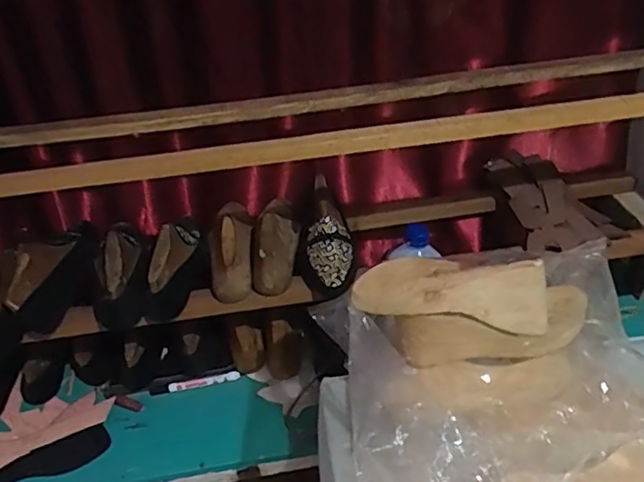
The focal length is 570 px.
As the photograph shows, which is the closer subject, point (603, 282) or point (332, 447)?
point (603, 282)

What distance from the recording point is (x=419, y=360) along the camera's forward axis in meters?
0.620

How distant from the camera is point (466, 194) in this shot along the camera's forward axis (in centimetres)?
105.0

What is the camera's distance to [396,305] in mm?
565

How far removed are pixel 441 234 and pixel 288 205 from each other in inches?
11.41

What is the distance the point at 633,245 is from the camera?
89.2cm

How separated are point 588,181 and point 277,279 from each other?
2.085 feet

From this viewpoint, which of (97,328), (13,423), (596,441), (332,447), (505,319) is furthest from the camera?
(13,423)

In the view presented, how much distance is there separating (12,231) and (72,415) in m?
0.380

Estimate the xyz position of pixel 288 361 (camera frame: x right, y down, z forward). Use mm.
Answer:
(-56, 200, 940)

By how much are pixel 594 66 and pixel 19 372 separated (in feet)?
3.480

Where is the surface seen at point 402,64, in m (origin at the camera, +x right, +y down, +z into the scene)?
(0.154, -0.340, 1.089)

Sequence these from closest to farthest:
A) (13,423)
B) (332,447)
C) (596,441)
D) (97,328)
1. (596,441)
2. (332,447)
3. (97,328)
4. (13,423)

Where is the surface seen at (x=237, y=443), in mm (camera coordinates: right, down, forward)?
(-129, 309, 860)

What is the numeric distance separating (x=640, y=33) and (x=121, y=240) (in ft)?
3.247

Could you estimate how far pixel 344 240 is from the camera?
2.768ft

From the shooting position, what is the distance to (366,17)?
3.085 feet

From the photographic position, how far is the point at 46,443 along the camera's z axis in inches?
34.52

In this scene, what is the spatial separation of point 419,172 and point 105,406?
0.685 m

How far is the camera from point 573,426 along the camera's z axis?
0.546 metres

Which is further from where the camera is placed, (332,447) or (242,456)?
(242,456)

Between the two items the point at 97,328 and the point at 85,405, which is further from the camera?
the point at 85,405

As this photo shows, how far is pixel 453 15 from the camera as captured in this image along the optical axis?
93.6 cm
